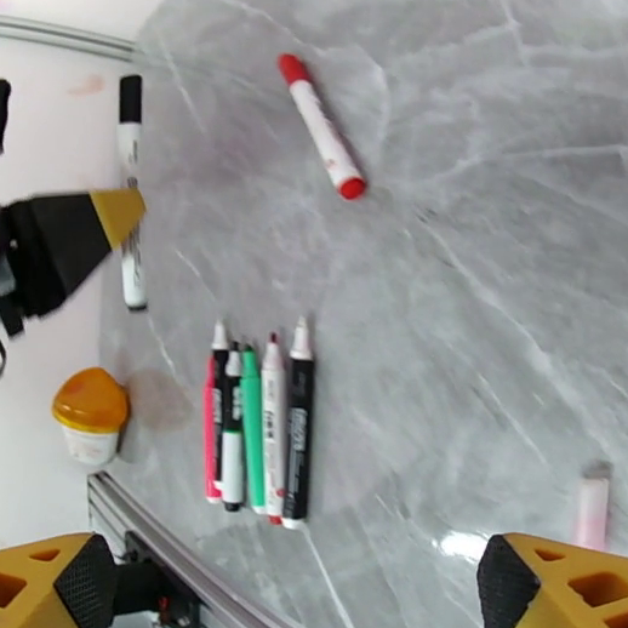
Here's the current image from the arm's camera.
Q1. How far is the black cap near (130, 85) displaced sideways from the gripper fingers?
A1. Left 0.099 meters

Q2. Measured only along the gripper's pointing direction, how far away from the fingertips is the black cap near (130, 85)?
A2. ~0.244 meters

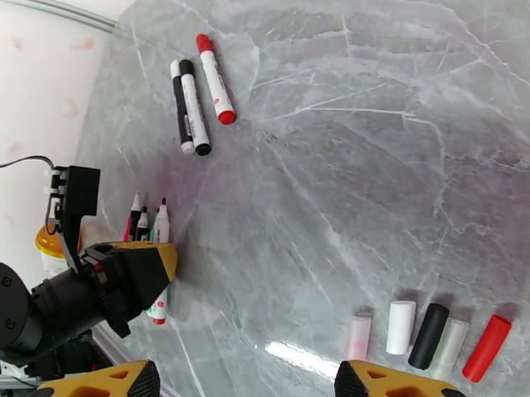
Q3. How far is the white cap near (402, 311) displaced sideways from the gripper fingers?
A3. Right 0.089 meters

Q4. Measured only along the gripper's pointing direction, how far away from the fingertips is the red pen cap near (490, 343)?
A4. ~0.015 meters

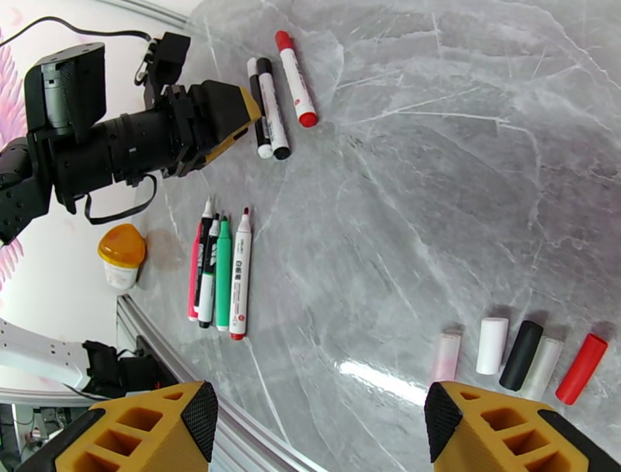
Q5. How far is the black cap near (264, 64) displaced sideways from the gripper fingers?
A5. Left 0.065 meters

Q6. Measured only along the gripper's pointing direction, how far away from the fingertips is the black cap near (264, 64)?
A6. ~0.326 meters

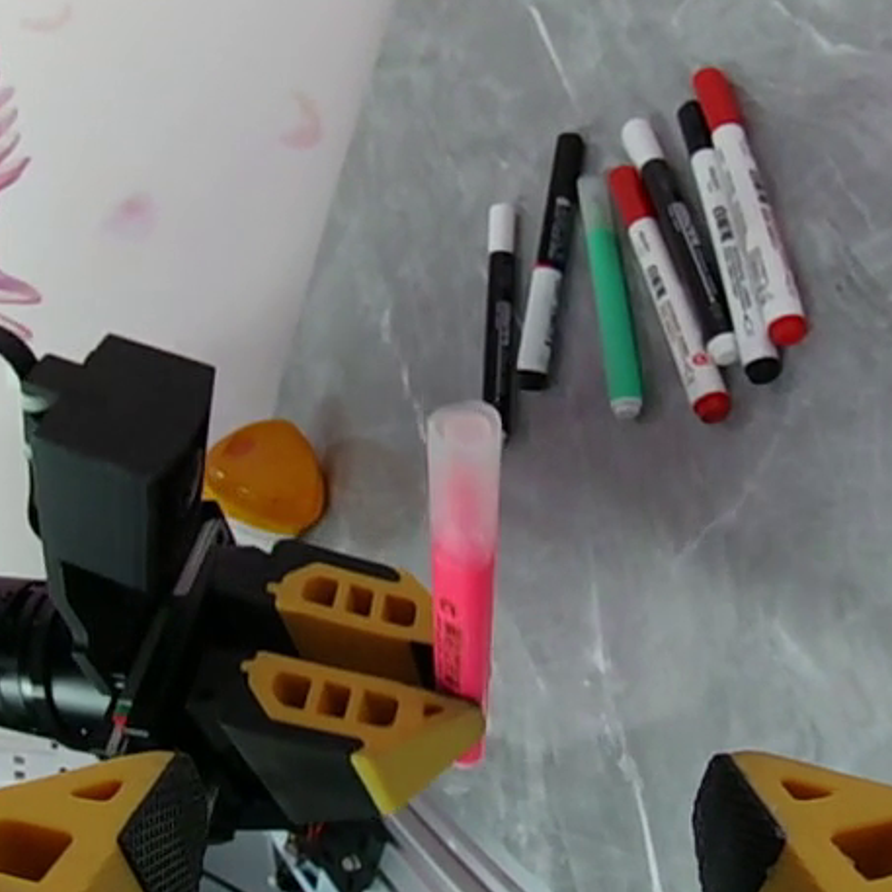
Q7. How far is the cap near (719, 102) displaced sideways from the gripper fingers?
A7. Right 0.123 meters

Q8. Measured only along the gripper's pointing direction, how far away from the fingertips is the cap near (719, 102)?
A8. ~0.313 meters

